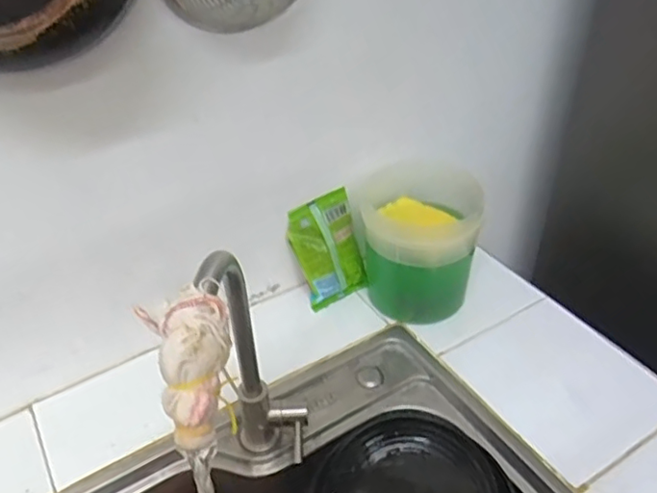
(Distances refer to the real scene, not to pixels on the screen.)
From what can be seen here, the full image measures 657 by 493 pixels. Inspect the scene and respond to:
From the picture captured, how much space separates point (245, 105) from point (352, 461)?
429 mm

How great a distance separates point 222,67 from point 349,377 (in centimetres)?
36.1

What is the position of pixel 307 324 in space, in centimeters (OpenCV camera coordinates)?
(-2.7, 10.0, 78.8)

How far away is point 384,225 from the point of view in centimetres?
67.8

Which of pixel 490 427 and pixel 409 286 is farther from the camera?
pixel 409 286

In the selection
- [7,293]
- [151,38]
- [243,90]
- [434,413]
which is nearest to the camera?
[151,38]

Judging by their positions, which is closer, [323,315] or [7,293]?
[7,293]

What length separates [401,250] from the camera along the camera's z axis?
67.9 cm

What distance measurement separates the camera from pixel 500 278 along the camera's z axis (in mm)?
787

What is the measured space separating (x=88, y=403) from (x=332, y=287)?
31.2 cm

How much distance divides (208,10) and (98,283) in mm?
307

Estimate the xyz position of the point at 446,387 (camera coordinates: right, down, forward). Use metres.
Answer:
(0.132, 0.157, 0.677)

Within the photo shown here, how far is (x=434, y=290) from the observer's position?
737 mm

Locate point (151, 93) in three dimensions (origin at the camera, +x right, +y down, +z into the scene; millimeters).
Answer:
(-168, -144, 578)

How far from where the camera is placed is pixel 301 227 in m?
0.747

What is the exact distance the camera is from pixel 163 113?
595 mm

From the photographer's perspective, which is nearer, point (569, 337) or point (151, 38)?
point (151, 38)

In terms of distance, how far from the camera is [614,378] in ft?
2.290

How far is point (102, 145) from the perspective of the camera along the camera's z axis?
587 mm

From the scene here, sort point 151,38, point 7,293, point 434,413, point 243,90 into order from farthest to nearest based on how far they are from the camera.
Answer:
point 243,90
point 434,413
point 7,293
point 151,38

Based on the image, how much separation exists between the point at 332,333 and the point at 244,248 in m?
0.156

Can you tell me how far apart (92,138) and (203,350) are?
30.7 centimetres

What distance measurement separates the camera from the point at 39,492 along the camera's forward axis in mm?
596
